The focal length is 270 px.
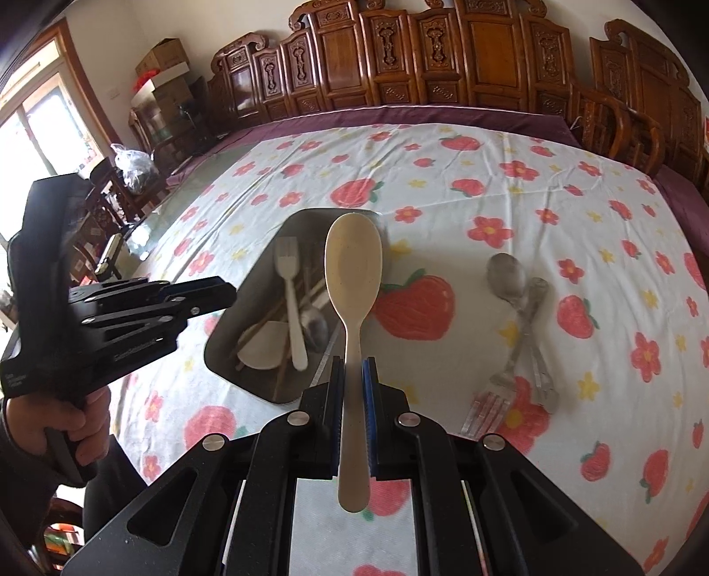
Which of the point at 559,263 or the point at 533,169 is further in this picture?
the point at 533,169

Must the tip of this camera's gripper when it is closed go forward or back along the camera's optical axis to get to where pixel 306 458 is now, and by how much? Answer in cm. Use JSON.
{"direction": "back", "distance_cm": 6.3}

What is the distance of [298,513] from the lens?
0.554ft

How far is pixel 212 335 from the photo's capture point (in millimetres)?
229

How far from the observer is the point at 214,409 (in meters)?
0.242

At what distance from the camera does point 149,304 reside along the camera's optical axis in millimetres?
160

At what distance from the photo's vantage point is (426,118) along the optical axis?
2.634 feet

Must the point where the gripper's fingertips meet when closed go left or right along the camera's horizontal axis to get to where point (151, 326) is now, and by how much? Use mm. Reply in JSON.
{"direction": "left", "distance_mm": 102}

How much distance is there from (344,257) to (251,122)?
5.769 ft

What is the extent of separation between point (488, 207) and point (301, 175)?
1.124 ft

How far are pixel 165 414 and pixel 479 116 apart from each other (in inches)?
46.01

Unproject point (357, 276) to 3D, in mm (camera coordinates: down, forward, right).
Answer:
(-12, 144, 3)

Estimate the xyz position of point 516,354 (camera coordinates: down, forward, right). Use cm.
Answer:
(4.8, 20.4, 14.2)

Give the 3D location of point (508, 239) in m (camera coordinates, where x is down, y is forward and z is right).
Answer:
(-0.069, 0.276, 0.181)

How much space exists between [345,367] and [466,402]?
0.427 feet

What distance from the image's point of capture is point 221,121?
144.1 centimetres

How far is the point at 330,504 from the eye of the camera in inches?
6.71

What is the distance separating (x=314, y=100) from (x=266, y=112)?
35.5cm

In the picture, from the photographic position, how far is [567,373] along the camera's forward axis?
0.584 feet

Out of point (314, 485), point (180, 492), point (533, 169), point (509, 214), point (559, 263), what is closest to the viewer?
point (180, 492)

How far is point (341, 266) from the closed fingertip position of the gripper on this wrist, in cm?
5.7

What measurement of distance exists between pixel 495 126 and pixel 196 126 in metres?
1.685

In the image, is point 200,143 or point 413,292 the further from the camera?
point 200,143

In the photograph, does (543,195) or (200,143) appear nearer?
(543,195)

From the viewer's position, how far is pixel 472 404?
0.191 meters

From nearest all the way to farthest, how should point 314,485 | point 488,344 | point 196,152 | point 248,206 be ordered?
point 314,485
point 488,344
point 248,206
point 196,152

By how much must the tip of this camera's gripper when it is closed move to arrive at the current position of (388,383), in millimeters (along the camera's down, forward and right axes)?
(35, 92, 29)
